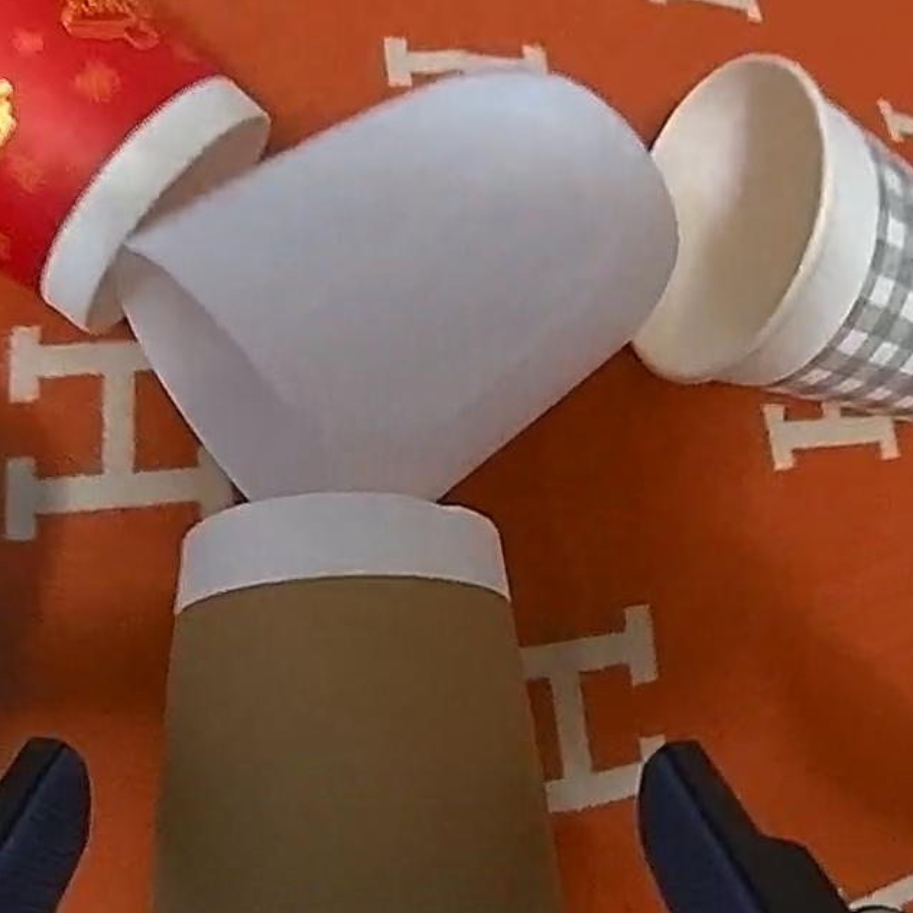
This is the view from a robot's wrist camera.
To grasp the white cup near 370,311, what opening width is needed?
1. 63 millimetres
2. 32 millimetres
1
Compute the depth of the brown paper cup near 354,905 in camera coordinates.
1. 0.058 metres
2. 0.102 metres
2
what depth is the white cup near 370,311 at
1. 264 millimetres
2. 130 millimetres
2
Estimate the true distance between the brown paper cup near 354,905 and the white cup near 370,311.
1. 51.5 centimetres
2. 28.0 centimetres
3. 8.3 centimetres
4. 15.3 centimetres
3
